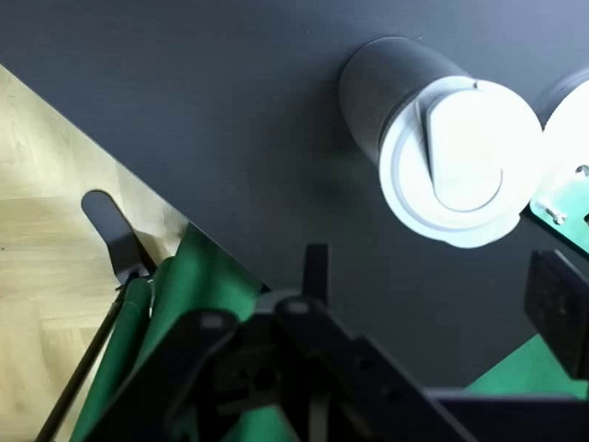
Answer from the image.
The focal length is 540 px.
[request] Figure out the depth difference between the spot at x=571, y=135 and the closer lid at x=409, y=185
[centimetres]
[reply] The gap is 21.6 centimeters.
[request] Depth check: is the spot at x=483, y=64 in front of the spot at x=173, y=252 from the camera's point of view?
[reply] yes
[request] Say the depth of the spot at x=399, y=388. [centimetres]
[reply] 8.8 centimeters.
